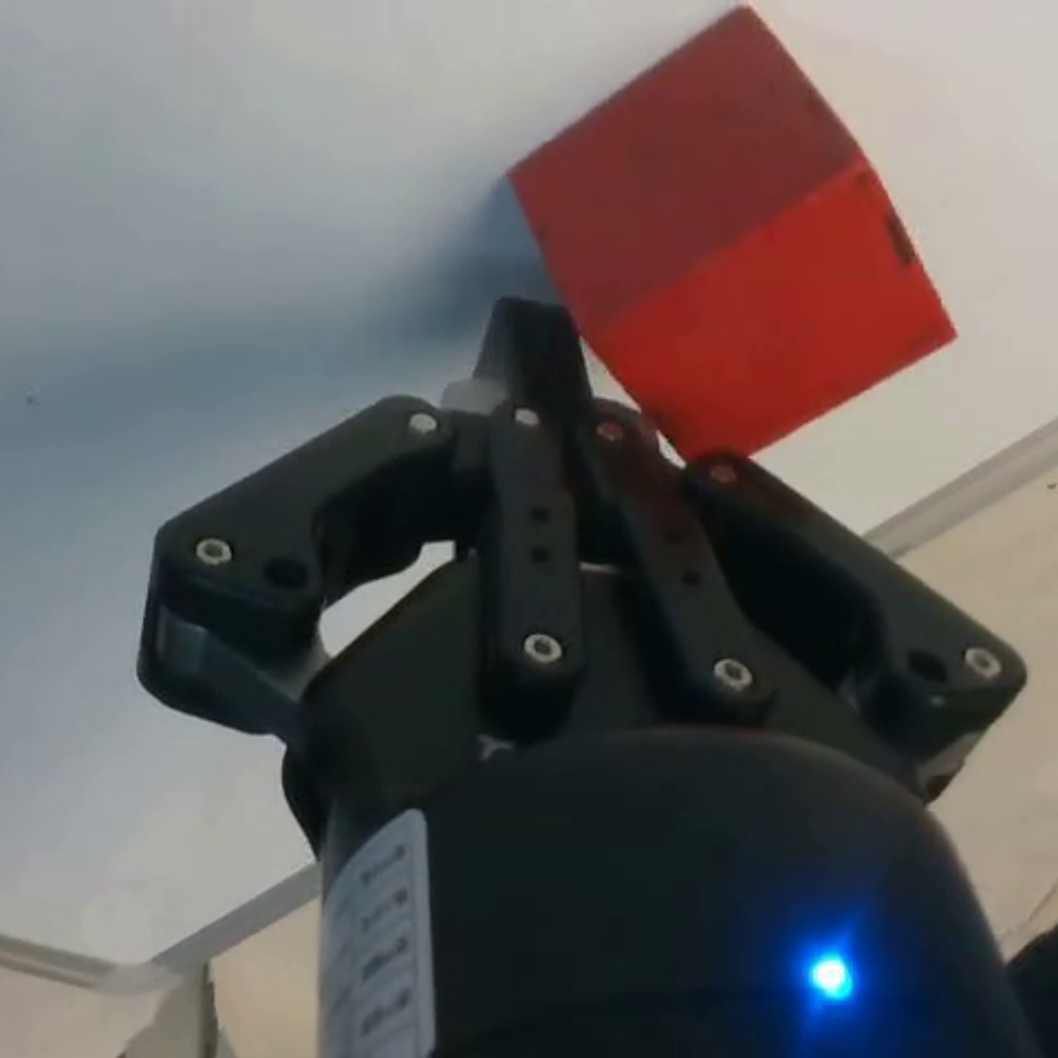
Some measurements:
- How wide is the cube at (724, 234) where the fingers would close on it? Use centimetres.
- Close to 5.1 centimetres.
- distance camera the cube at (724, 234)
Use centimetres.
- It's 19.3 centimetres away.
